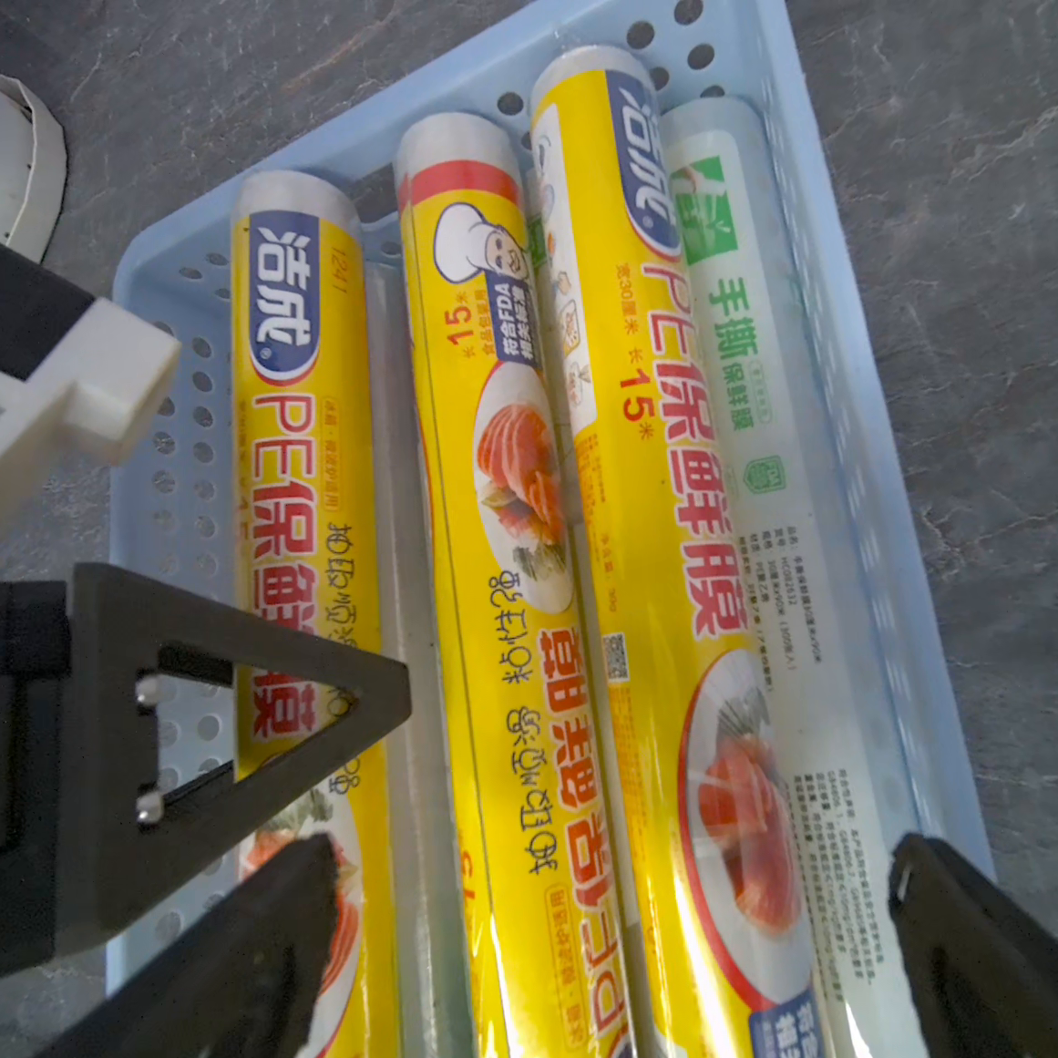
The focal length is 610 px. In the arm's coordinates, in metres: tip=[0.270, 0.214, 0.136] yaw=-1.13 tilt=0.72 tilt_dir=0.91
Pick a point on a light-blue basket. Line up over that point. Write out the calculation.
Light-blue basket: pixel (174, 484)
Going straight down, the gripper lands at: (701, 817)
Offset right in the picture: about -0.207 m
Offset up in the picture: about 0.090 m
Picture right, in the arm's axes = (cos(yaw), sin(yaw)) = (cos(-1.13), sin(-1.13)) = (0.427, -0.904)
Picture up, in the arm's axes = (-sin(yaw), cos(yaw)) = (0.904, 0.427)
Move = offset right * picture right + offset up * picture up = -0.207 * (0.427, -0.904) + 0.090 * (0.904, 0.427) = (-0.007, 0.226) m
New position = tip + move = (0.270, 0.214) + (-0.007, 0.226) = (0.263, 0.440) m
Length of the move = sqrt((-0.007)^2 + 0.226^2) = 0.226 m
Lined up before the move (within 0.02 m)? 0.226 >= 0.02, so no
